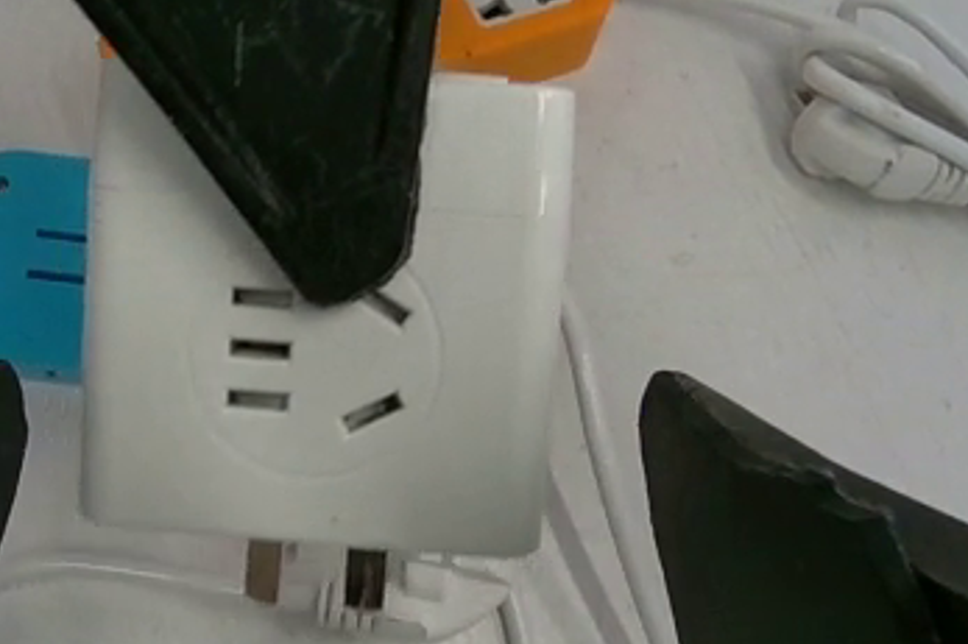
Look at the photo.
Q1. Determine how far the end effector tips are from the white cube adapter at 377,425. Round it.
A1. I estimate 2 centimetres.

